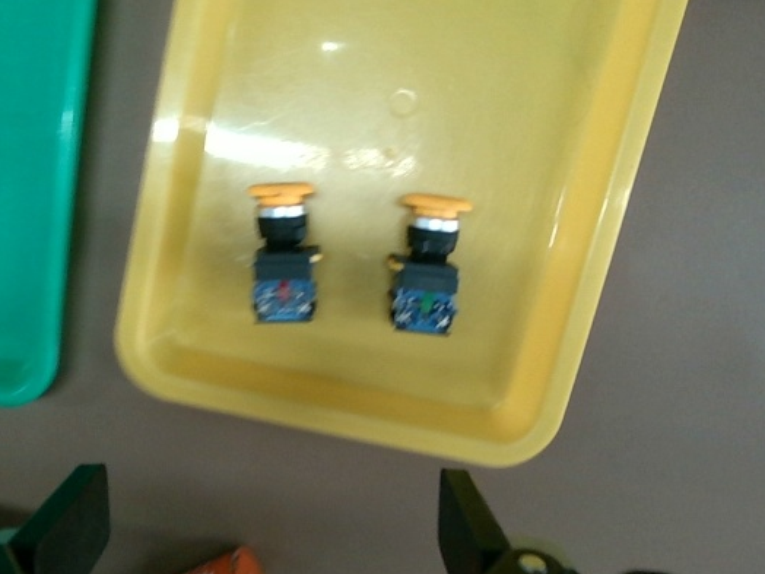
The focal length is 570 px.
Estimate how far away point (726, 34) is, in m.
0.33
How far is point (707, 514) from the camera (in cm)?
37.2
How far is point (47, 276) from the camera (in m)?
0.32
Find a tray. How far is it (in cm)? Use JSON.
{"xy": [605, 216], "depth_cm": 31.9}
